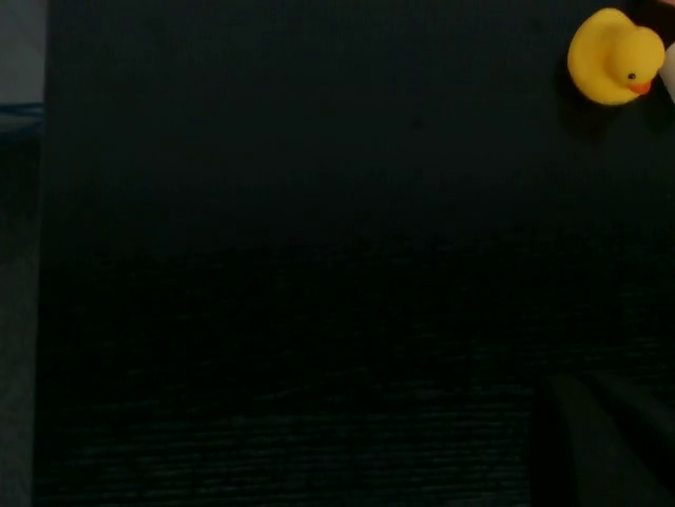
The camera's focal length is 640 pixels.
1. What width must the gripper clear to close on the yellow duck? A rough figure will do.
Something like 6 cm.
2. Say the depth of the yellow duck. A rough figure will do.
Close to 38 cm.
